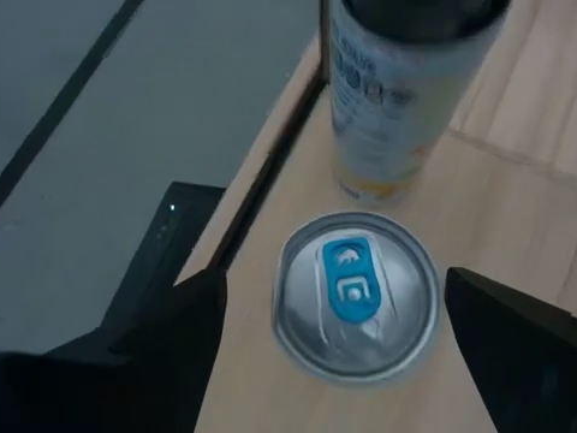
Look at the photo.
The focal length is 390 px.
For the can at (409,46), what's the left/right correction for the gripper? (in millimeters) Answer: 18 to the right
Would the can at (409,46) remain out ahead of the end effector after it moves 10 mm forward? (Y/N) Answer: Y
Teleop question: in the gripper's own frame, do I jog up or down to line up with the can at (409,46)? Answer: up
